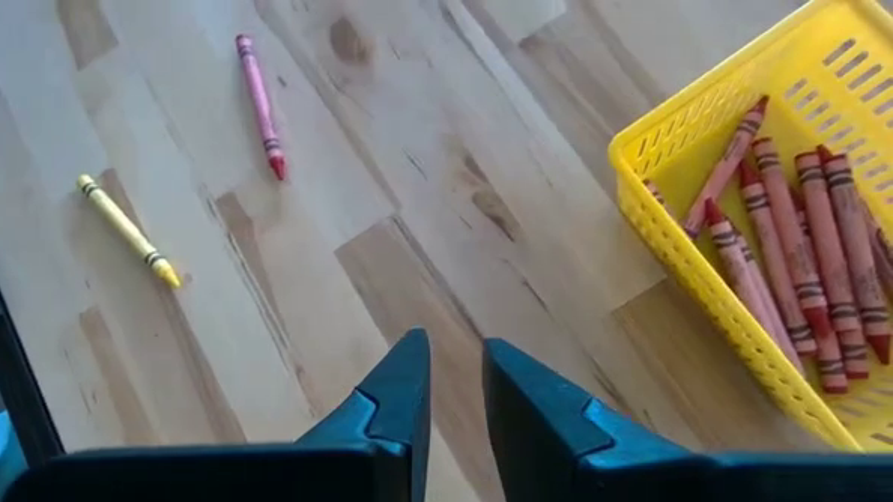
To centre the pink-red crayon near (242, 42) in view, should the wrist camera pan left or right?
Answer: left
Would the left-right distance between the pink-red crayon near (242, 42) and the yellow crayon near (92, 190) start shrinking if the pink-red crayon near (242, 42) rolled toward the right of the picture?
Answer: no
